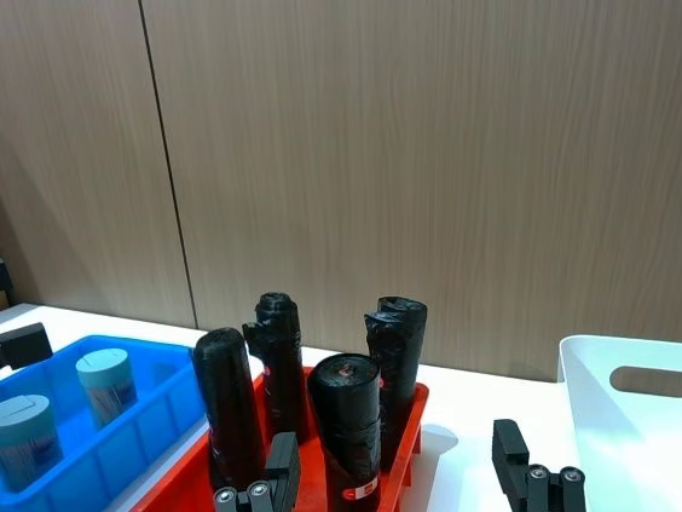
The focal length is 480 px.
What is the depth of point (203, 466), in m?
0.396
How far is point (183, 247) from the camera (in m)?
0.721
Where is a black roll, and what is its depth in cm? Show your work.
Pixel: (219, 356)
Opposite edges: (207, 412), (254, 405)
Span in pixels = √((254 − 207)² + (412 − 405)²) = 48 px
Actual span ≈ 3.6 cm
Distance from the camera = focal length × actual span ÷ span in pixels = 480 × 3.6 ÷ 48 = 36.0 cm
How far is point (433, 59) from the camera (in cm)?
52.4
